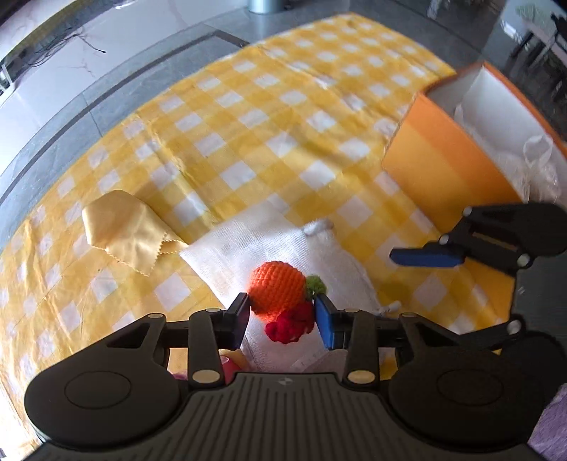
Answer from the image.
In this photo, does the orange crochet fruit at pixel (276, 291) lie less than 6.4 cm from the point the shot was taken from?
Nope
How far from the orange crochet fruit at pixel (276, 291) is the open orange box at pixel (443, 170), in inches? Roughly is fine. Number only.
7
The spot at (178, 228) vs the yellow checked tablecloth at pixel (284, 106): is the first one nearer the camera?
Yep
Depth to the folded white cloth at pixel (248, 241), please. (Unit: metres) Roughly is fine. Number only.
0.21
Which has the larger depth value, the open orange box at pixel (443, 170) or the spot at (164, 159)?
spot at (164, 159)
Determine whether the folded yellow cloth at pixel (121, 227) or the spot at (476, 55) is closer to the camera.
folded yellow cloth at pixel (121, 227)
